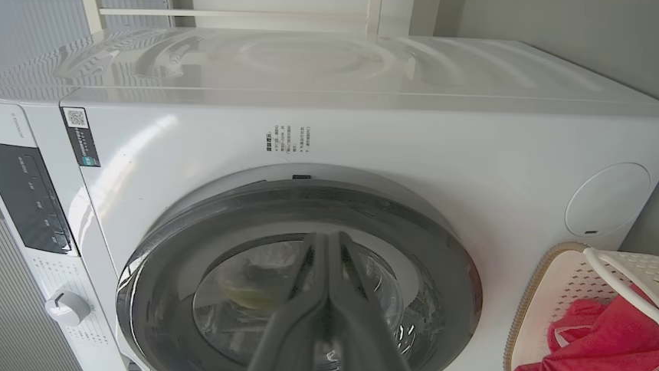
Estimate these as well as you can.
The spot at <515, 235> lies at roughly 45.6cm from the camera.
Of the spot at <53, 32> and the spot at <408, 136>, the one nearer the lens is the spot at <408, 136>.
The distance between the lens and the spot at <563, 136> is 38.0cm.
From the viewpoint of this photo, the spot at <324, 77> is 44.9cm away.
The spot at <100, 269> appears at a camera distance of 46.9cm.
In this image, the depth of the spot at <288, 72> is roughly 46.3cm.
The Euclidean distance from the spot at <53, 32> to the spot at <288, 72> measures 87.7cm.
